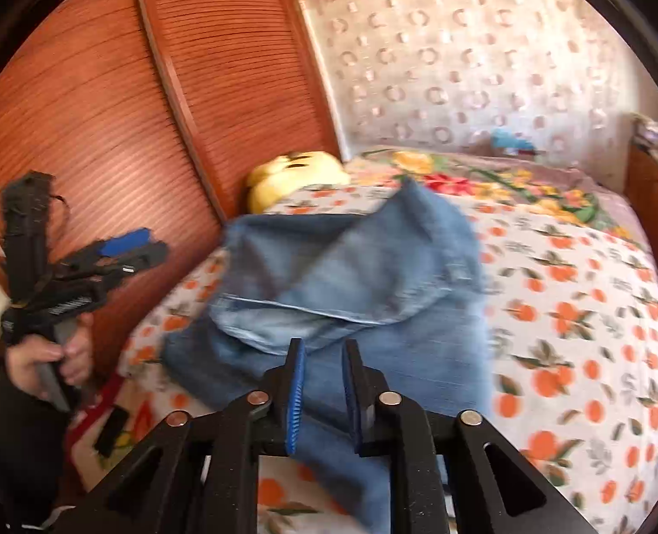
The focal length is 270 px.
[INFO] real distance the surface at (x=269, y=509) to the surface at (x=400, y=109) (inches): 86.9
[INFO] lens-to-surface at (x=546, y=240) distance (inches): 9.3
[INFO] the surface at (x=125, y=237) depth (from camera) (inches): 8.7
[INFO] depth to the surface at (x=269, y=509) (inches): 5.3
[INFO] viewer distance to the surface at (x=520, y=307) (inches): 7.4
